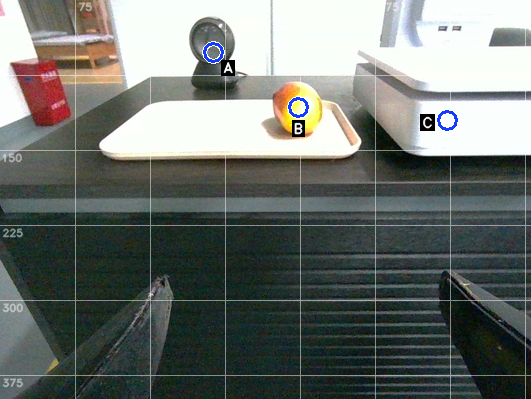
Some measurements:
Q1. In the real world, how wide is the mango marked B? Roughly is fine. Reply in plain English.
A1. From the image, the width of the mango marked B is estimated at 60 millimetres.

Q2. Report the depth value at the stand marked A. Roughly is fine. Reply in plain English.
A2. The distance from the camera to the stand marked A is 675 millimetres.

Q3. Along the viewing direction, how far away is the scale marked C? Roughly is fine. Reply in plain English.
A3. Seen from the camera, the scale marked C lies at a depth of 316 millimetres.

